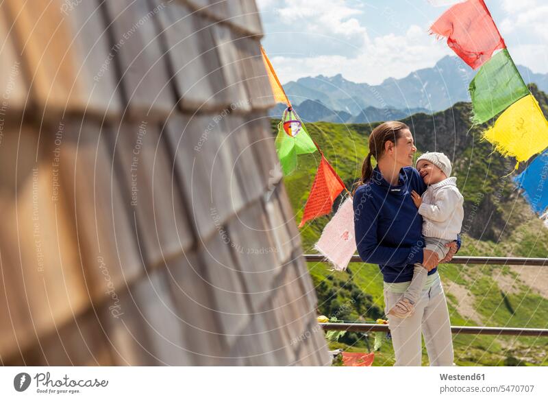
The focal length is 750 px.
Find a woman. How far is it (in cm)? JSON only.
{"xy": [401, 245], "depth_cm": 372.4}
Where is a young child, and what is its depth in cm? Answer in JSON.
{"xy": [433, 221], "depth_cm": 378.6}
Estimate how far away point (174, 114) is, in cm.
282.7
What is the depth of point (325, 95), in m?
4.13
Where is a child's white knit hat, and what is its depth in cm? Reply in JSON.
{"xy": [437, 161], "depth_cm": 385.0}
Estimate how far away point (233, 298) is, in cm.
307.1
